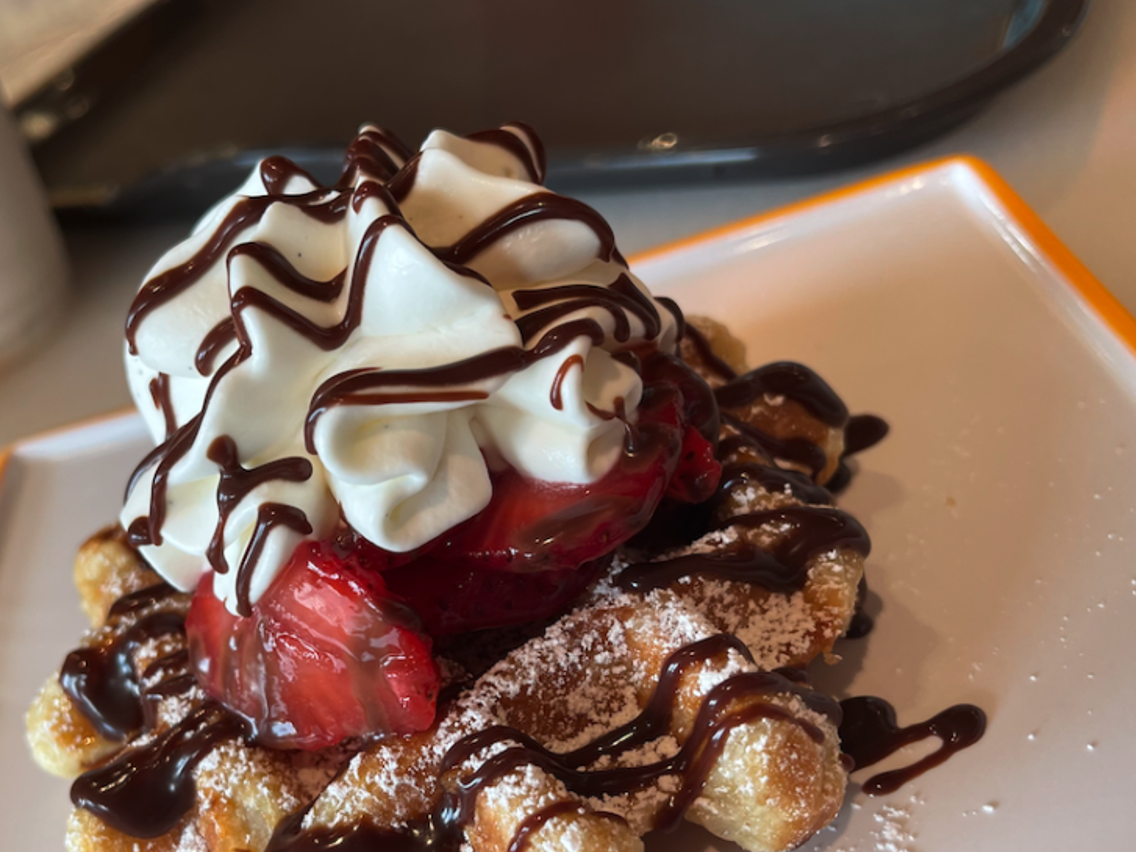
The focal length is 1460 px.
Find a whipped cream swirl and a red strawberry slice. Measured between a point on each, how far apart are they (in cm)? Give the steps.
Whipped cream swirl: at (374, 355), depth ≈ 20.0 cm
Red strawberry slice: at (572, 508), depth ≈ 20.3 cm
Offset in the image plane ≈ 3.5 cm
Depth offset = 20.3 − 20.0 = 0.3 cm
Straight-line distance = √(offset in the image plane² + depth offset²) = √(3.5² + 0.3²) = 3.5 cm
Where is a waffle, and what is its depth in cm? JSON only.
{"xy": [508, 729], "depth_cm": 20.3}
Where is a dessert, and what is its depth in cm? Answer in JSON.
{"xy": [446, 569], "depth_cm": 20.8}
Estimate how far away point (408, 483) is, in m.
0.20
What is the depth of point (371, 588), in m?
0.20
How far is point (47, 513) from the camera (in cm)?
30.5
